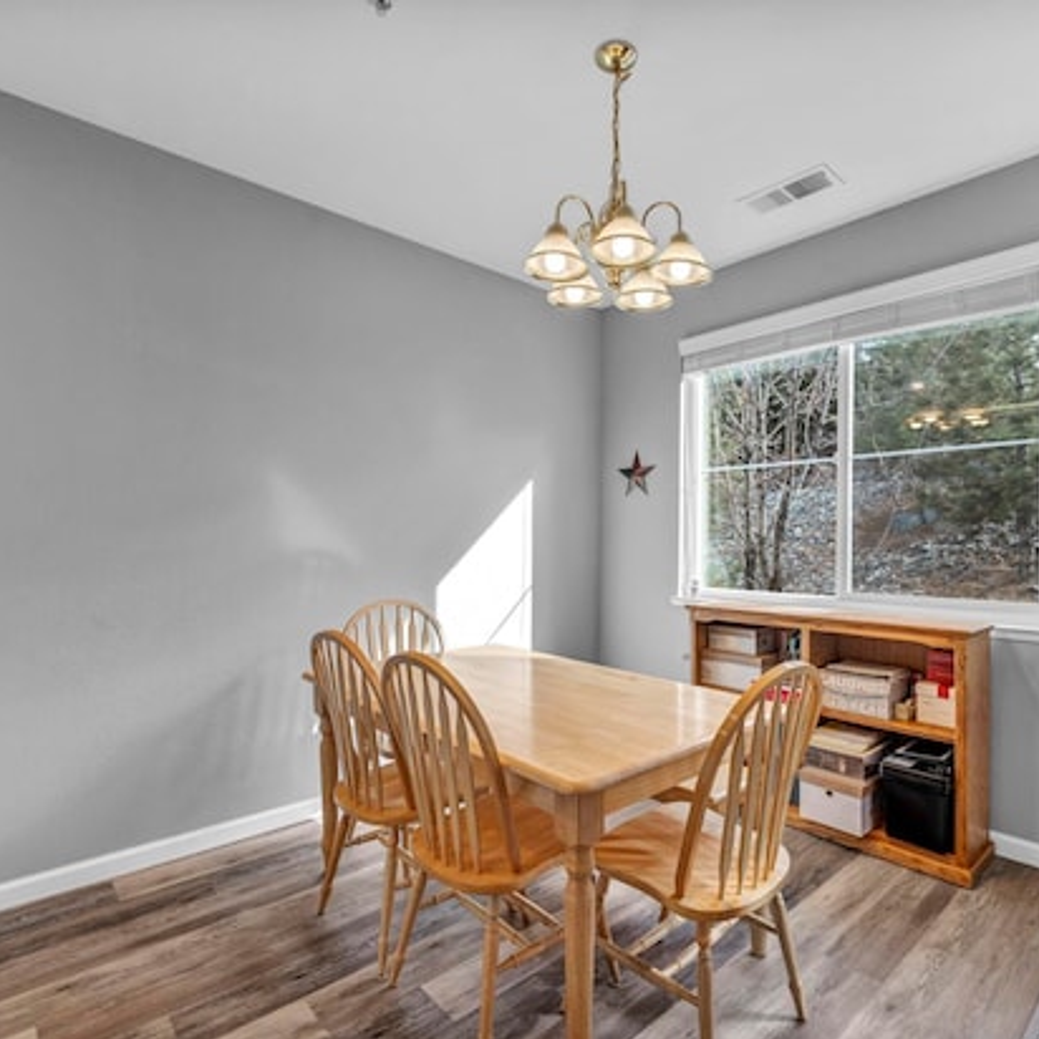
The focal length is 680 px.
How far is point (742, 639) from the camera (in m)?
3.225
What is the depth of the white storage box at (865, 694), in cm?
272.9
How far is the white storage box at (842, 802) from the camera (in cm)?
271.2
